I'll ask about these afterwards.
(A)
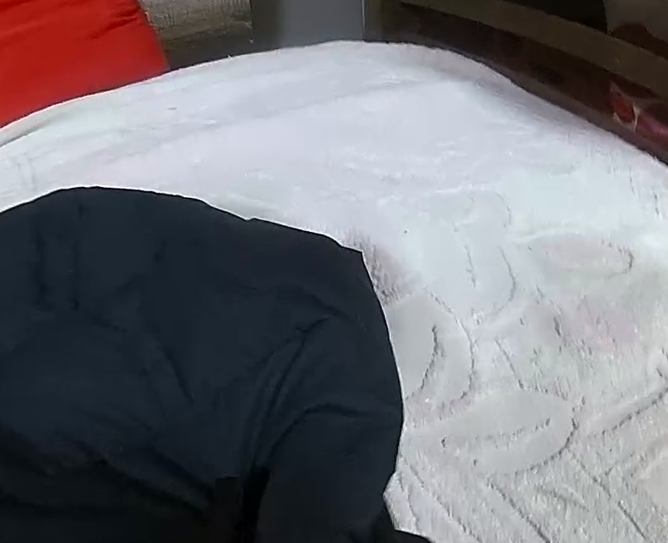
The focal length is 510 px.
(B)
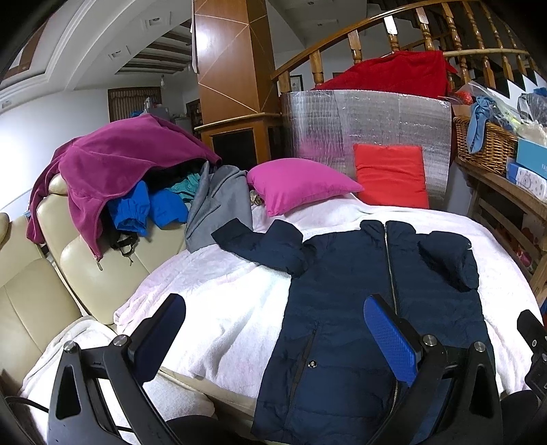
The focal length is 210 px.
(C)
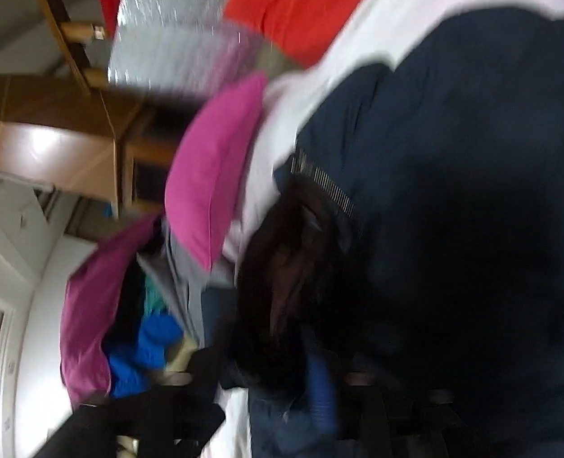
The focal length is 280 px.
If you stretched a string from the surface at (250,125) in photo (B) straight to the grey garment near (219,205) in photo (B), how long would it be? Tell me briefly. Around 505 mm.
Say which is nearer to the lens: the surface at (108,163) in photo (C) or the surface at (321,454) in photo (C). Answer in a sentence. It looks like the surface at (321,454) in photo (C) is nearer.
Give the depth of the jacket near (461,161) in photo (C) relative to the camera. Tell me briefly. I'd say 137 mm.
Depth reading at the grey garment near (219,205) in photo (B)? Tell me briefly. It's about 800 mm away.
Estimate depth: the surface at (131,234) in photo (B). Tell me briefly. The surface at (131,234) in photo (B) sits about 537 mm away.
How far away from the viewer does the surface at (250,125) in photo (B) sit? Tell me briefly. Estimated at 988 mm.
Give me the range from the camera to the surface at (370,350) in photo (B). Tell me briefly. Estimated at 294 mm.
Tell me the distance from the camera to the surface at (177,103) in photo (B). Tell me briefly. The surface at (177,103) in photo (B) sits about 4220 mm away.
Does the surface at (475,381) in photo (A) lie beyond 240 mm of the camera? no
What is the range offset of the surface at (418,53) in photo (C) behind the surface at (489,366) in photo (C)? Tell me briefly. Around 54 mm deeper.
